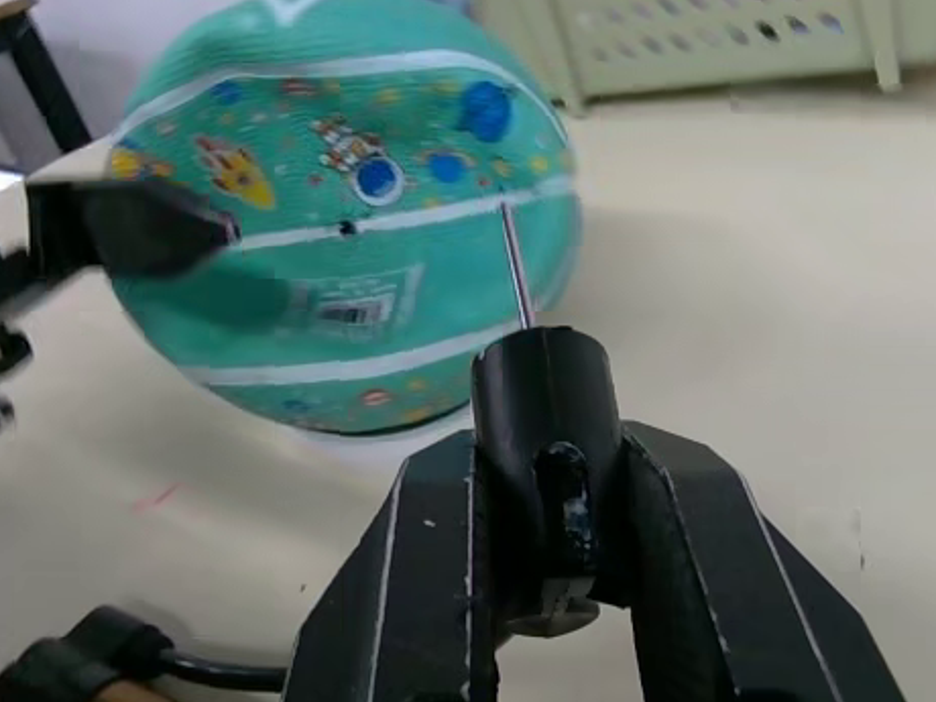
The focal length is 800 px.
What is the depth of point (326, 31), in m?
0.251
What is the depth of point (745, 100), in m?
0.504
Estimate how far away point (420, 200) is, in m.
0.270
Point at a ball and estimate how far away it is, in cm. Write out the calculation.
Pixel: (353, 206)
Endpoints: (185, 373), (485, 35)
Size in pixels = √((485 − 185)² + (373 − 35)²) = 452 px
True size ≈ 15.2 cm
Depth = focal length × true size / size in pixels = 800 × 15.2 / 452 = 26.9 cm
